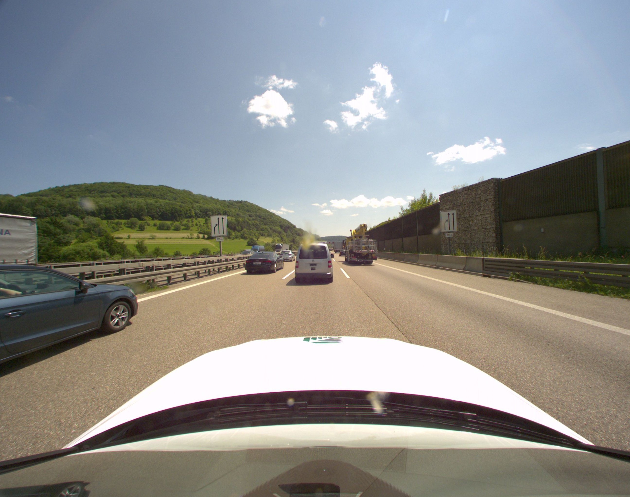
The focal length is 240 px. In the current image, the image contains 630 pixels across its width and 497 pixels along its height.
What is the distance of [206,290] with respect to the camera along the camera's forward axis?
8.96 meters

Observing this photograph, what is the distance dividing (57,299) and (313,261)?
293 inches

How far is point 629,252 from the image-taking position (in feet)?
33.2

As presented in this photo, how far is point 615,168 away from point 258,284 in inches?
657

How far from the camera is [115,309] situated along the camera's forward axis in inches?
174

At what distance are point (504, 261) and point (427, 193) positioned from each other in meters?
23.2

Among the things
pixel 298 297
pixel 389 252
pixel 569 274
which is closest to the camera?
pixel 298 297

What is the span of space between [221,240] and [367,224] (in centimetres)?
1261

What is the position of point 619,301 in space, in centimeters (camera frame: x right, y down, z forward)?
(789, 140, 620)

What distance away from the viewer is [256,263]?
1450cm

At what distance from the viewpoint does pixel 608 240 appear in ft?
35.2

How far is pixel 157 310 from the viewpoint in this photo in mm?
6044

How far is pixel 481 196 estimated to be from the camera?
16957 mm

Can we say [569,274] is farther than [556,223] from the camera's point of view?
No

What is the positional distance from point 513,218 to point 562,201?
270 cm

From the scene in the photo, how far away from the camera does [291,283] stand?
10.6 meters

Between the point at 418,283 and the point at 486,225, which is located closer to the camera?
the point at 418,283

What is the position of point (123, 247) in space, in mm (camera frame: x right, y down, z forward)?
(-59076, 222, 71013)

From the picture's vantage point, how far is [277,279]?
11.9m

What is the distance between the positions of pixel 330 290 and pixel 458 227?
14015 mm

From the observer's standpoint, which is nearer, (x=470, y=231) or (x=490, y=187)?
(x=490, y=187)

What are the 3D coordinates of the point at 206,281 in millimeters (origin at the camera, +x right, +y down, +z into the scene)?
(-5577, 1690, 11694)

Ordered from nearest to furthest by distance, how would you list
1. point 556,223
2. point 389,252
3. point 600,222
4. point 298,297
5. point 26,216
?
point 298,297, point 600,222, point 556,223, point 26,216, point 389,252
